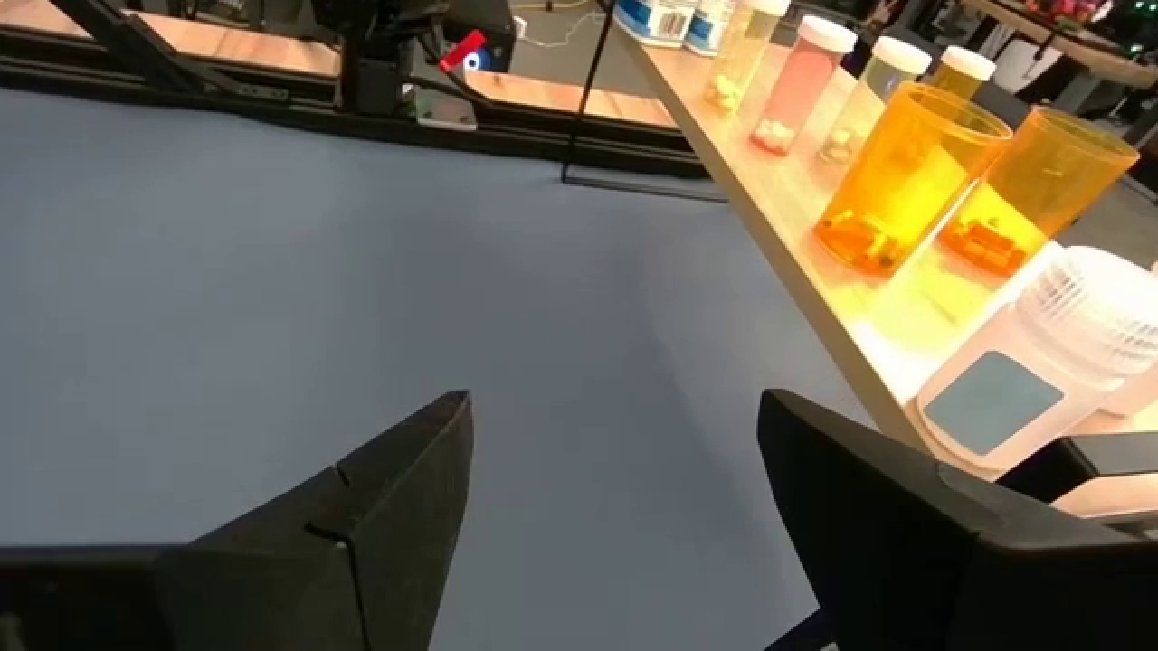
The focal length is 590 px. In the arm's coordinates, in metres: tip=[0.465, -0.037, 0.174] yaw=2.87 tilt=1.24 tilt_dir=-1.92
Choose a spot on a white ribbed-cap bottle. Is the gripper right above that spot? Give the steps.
White ribbed-cap bottle: at (1048, 344)
Going straight down, the gripper lands: below the image
Error right in the image ≈ 0.109 m
Error up in the image ≈ 0.039 m
Image right, in the arm's axes = (cos(yaw), sin(yaw)) = (cos(2.87), sin(2.87)) = (-0.963, 0.268)
Image up, in the arm's axes = (-sin(yaw), cos(yaw)) = (-0.268, -0.963)
Move = error right × image right + error up × image up = 0.109 × (-0.963, 0.268) + 0.039 × (-0.268, -0.963) = (-0.115, -0.008) m
New position = tip + move = (0.465, -0.037) + (-0.115, -0.008) = (0.350, -0.045) m
Distance to move = √((-0.115)² + (-0.008)²) = 0.115 m
Lined up (within 0.02 m)? 0.115 ≥ 0.02, so no
